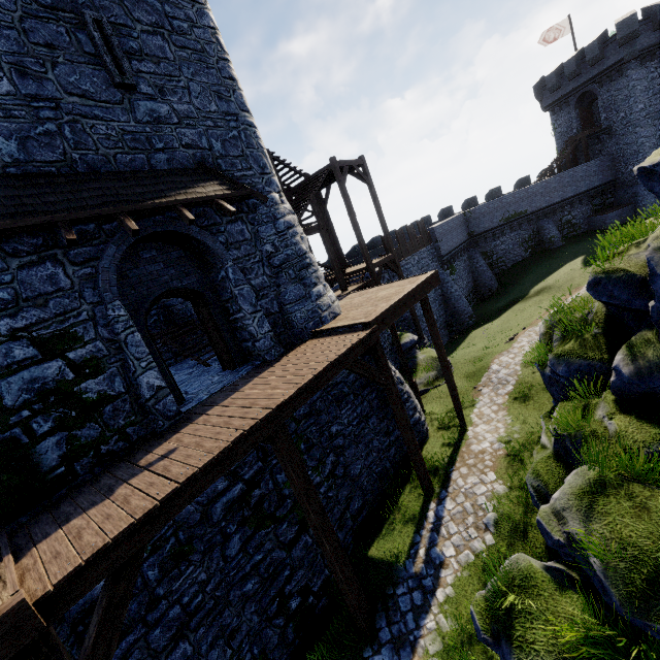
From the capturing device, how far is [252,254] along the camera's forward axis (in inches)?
389

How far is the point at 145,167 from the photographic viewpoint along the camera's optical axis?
7.94m

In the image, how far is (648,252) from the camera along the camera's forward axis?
693 cm

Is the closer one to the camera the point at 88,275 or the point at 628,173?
the point at 88,275

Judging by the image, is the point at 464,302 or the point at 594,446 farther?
the point at 464,302

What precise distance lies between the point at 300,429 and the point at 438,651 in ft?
18.3

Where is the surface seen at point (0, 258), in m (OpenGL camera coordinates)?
(-5.87, 1.28, -5.88)

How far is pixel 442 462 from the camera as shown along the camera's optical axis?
11.3 meters

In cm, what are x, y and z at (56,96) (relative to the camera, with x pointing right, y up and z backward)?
(-565, 482, -680)

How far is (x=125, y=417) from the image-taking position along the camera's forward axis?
22.8 ft

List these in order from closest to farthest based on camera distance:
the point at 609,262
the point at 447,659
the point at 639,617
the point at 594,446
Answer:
the point at 639,617, the point at 594,446, the point at 447,659, the point at 609,262

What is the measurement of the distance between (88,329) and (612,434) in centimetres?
1044

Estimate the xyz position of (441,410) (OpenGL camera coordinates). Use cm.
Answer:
(509, -368, -1501)

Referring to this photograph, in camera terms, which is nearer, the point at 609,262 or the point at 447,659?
the point at 447,659

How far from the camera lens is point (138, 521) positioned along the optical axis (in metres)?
4.36

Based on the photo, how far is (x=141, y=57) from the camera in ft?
27.0

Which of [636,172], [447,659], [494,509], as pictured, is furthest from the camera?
[494,509]

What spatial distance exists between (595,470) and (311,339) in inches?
282

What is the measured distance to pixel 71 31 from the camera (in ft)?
23.5

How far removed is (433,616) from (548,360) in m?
7.17

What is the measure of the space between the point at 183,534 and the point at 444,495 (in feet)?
23.7

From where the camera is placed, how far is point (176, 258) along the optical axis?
29.8ft

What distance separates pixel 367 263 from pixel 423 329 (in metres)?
8.77
